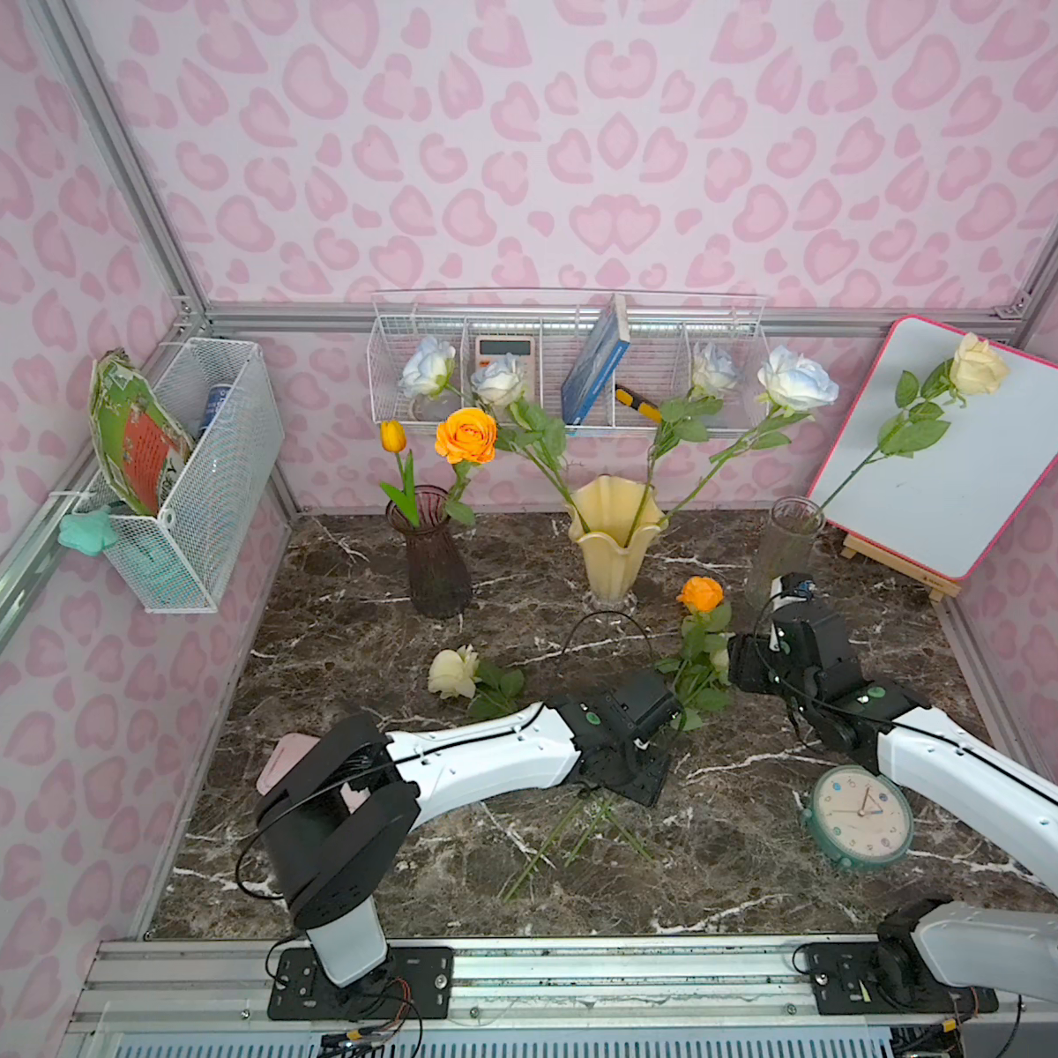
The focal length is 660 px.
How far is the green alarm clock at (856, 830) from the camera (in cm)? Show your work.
Physical size: about 13.0 cm
Opposite edges: (803, 816), (909, 845)
Apparent size = sqrt((909 - 803)^2 + (845 - 816)^2) = 110 px
Depth = focal length * physical size / apparent size = 660 * 13.0 / 110 = 78.0 cm
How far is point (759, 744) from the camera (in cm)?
93.9
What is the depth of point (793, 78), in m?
0.771
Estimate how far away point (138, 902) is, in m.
0.850
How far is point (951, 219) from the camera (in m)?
0.884
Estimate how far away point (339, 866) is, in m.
0.443
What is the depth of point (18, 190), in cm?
67.7
